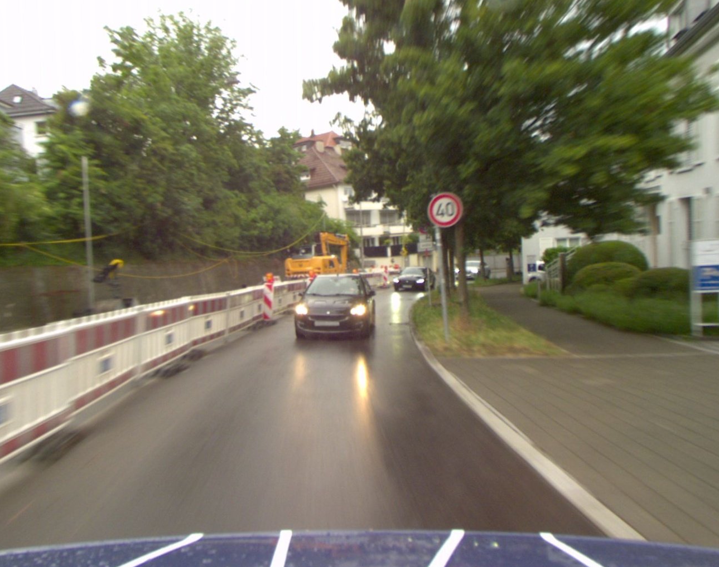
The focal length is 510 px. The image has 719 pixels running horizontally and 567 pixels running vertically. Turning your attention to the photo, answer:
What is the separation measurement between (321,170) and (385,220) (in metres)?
10.2

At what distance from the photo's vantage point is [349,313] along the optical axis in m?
11.7

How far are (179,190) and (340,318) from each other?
18.6 m

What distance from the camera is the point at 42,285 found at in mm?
15712

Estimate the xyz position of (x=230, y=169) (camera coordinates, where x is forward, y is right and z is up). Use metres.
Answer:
(36.22, -9.83, 8.46)

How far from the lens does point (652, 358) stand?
8957 millimetres

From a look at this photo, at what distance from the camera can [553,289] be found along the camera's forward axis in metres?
18.0

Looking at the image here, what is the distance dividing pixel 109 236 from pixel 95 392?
611 inches

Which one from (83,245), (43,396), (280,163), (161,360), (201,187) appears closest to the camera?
(43,396)

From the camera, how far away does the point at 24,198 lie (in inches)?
548

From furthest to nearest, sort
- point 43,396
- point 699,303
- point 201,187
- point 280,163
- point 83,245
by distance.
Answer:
point 280,163, point 201,187, point 83,245, point 699,303, point 43,396

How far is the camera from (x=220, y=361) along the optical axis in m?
9.13

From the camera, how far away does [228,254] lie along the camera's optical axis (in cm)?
3098

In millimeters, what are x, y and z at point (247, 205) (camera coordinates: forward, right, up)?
(36524, -8581, 5790)

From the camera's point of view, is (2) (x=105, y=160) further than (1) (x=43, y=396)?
Yes

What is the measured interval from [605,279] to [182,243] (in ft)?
62.8

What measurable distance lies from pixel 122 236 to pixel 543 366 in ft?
60.1

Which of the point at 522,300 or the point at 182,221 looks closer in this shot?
the point at 522,300

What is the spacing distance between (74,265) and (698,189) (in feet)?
63.8

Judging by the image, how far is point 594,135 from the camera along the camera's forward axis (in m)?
8.02

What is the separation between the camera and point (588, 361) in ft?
29.3

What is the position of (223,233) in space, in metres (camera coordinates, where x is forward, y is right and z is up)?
(29.55, -8.39, 2.99)
